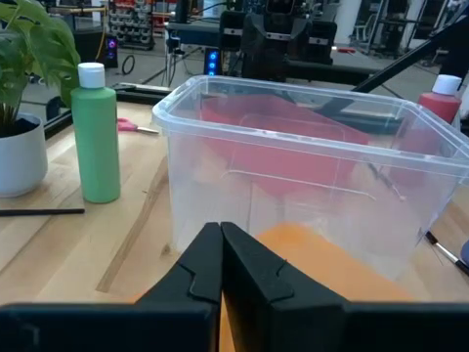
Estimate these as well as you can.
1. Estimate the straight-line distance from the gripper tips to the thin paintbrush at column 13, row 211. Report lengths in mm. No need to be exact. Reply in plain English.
Right now, the thin paintbrush at column 13, row 211 is 342 millimetres from the gripper tips.
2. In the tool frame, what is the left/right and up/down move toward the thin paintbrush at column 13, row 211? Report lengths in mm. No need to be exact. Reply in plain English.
To center the thin paintbrush at column 13, row 211 on the tool axis, the gripper moves 221 millimetres to the left and 107 millimetres down.
